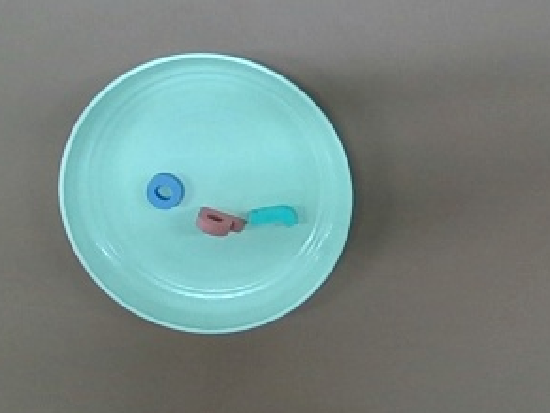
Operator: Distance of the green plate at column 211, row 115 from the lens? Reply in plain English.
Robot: Around 50.0 centimetres.
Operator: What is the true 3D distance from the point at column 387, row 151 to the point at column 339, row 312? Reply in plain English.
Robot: Estimated: 12.6 centimetres.
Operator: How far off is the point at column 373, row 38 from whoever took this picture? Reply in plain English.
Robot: It's roughly 48.5 centimetres from the lens.
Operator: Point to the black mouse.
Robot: The camera can't see the black mouse from here.
